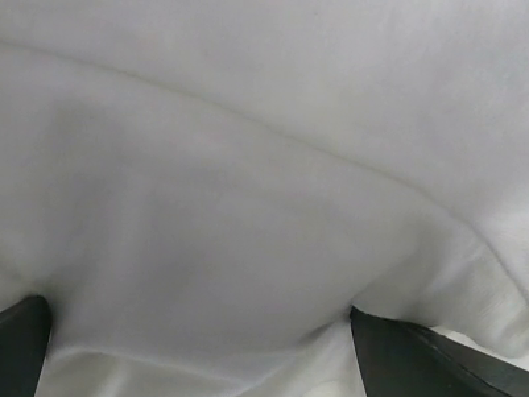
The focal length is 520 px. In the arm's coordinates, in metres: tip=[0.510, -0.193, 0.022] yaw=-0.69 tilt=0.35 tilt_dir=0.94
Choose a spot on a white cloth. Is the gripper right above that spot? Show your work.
White cloth: at (219, 135)
Where the gripper would land: (197, 307)
Error right in the image ≈ 0.006 m
Error up in the image ≈ 0.053 m
Image right, in the arm's axes = (cos(yaw), sin(yaw)) = (cos(-0.69), sin(-0.69)) = (0.771, -0.637)
Image up, in the arm's axes = (-sin(yaw), cos(yaw)) = (0.637, 0.771)
Move = error right × image right + error up × image up = 0.006 × (0.771, -0.637) + 0.053 × (0.637, 0.771) = (0.038, 0.037) m
Goal = tip + move = (0.510, -0.193) + (0.038, 0.037) = (0.548, -0.156) m
Length of the move = √(0.038² + 0.037²) = 0.053 m
Lined up (within 0.02 m)? 0.053 ≥ 0.02, so no
